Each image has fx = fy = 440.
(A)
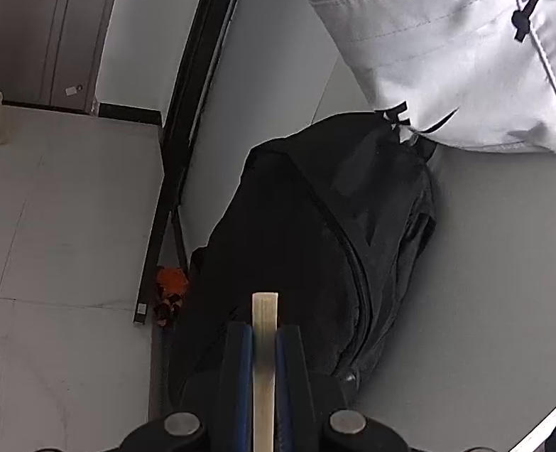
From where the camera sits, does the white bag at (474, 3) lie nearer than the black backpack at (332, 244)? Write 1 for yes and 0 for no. 1
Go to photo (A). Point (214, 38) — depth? 73 centimetres
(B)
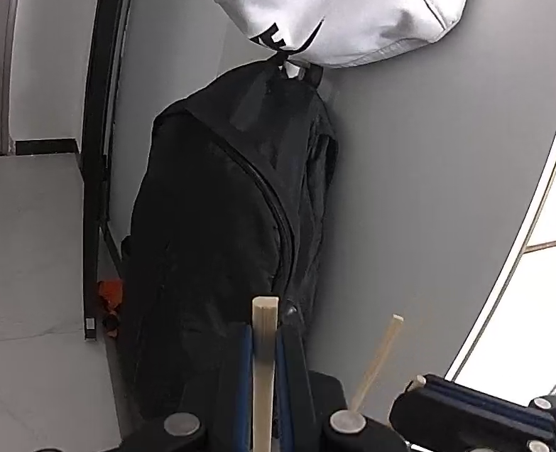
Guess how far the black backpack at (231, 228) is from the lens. 35 centimetres
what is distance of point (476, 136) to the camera 30 centimetres
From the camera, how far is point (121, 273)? 121 centimetres
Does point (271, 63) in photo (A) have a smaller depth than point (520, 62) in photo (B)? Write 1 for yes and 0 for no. 0
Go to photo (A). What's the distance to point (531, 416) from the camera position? 27 centimetres
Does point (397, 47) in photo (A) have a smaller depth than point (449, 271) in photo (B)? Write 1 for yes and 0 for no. 1
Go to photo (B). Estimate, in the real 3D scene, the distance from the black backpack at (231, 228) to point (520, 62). 26 centimetres
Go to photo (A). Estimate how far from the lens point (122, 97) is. 214 centimetres
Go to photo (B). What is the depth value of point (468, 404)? 12 centimetres
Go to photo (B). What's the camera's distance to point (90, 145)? 79 centimetres
